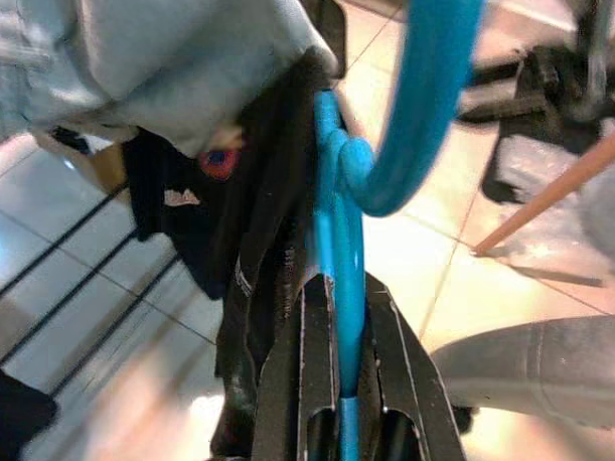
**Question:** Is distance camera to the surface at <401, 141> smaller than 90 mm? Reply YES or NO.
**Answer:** YES

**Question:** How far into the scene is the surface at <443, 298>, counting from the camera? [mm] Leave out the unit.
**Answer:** 1023

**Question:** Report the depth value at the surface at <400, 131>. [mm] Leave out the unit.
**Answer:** 62

